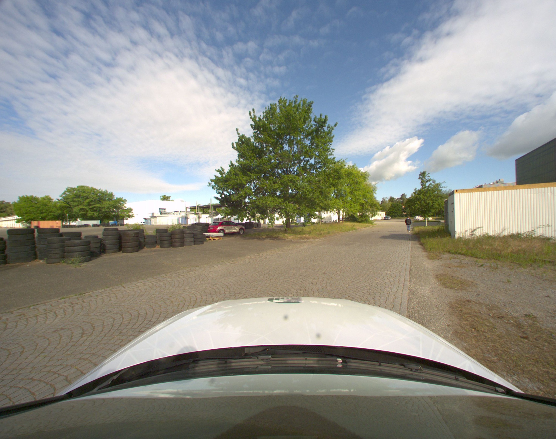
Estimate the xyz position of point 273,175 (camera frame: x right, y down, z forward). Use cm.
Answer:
(-73, -350, 1735)

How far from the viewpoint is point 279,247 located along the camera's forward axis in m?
11.5

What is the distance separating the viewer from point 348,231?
75.3 feet

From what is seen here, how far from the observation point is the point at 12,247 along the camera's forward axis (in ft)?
25.9

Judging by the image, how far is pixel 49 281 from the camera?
17.2 feet

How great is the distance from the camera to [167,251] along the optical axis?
1019cm

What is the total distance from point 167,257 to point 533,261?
12.6 m

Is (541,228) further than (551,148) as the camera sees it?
No

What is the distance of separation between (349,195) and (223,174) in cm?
2111

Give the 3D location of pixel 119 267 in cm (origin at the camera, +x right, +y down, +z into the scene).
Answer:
(-523, 158, 672)

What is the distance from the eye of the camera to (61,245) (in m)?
7.81

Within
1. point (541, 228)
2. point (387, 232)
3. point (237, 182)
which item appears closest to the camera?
point (541, 228)

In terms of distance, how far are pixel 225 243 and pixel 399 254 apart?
9662 mm

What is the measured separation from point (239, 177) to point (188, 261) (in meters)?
8.23

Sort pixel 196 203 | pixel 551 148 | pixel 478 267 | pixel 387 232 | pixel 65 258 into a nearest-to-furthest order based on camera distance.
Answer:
pixel 478 267 < pixel 65 258 < pixel 387 232 < pixel 551 148 < pixel 196 203

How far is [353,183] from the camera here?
3265 centimetres

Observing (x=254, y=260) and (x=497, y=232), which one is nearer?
(x=254, y=260)

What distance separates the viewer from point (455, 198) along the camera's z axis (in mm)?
10836

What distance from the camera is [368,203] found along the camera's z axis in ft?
132

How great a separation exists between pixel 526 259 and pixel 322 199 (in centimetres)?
1081

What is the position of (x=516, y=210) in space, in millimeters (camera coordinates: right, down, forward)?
(10859, -371, 9635)

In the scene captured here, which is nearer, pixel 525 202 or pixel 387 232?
pixel 525 202

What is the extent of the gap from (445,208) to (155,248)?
19.0 metres
